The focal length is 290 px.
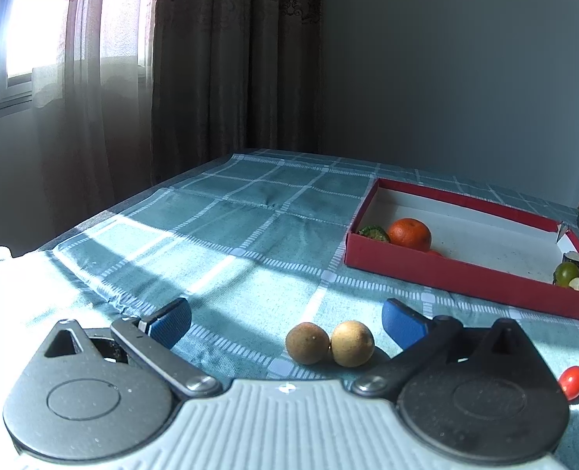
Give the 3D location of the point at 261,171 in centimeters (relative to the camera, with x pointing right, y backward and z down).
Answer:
(-5.1, -51.4, -11.4)

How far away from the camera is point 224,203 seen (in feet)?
1.233

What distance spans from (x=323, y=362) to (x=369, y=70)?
48.92 inches

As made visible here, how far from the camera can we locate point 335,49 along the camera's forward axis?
1110 mm

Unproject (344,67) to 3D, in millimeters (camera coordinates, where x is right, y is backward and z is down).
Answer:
(246, -1127, -747)

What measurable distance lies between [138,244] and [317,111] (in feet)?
3.873

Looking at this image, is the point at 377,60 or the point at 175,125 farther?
the point at 377,60

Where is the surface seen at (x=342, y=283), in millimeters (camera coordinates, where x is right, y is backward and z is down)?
(45, -240, 41)

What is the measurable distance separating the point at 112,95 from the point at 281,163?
506 millimetres

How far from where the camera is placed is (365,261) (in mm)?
250

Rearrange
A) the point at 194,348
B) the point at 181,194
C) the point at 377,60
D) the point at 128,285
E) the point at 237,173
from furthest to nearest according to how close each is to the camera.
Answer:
the point at 377,60 > the point at 237,173 > the point at 181,194 > the point at 128,285 > the point at 194,348

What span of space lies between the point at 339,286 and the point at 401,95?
110.3 centimetres

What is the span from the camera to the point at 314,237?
1.013ft

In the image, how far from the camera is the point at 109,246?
272 millimetres

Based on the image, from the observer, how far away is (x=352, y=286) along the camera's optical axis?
0.237 metres

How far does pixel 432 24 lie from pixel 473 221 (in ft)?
3.313

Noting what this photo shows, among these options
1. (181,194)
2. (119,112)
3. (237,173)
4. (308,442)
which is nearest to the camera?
(308,442)

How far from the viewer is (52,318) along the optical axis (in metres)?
0.167

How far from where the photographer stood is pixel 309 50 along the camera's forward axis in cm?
112.0

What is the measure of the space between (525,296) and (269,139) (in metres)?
0.966

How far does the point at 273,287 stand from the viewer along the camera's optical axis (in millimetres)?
232

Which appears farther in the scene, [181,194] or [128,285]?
[181,194]

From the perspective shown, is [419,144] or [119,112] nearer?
[119,112]
